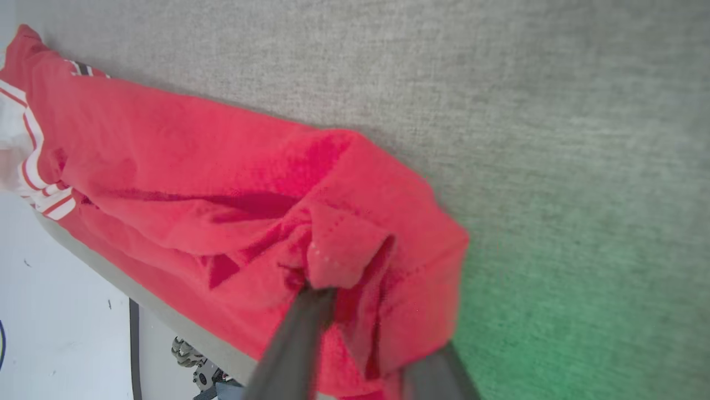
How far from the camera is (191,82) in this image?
0.132 m

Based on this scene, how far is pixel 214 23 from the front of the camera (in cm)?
12.2

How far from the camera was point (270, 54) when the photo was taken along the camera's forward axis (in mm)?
108

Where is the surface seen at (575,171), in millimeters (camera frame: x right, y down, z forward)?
(56, -7, 68)

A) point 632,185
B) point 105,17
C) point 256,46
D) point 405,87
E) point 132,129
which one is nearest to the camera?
point 632,185

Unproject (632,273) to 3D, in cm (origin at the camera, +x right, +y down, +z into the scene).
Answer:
(6.9, 1.9, 6.6)

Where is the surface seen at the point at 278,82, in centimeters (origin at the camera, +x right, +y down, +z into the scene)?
(-3.0, -4.6, 10.7)

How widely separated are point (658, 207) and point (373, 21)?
3.61 inches

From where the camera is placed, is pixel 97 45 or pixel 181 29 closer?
pixel 181 29

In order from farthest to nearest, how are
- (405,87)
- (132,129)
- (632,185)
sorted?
1. (132,129)
2. (405,87)
3. (632,185)

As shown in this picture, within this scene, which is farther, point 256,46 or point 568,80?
point 256,46

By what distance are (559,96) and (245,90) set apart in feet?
0.366

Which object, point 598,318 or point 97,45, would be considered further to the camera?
point 97,45

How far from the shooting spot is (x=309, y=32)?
9.8 centimetres

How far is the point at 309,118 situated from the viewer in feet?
0.335

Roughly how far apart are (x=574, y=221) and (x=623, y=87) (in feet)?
0.111

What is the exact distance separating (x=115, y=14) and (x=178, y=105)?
10.4 centimetres

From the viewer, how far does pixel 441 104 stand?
80mm

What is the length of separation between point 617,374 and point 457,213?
0.061 m

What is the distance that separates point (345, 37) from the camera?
0.302 feet

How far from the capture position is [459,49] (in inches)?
3.02

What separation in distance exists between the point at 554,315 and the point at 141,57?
229 millimetres

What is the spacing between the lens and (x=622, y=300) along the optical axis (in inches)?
2.66
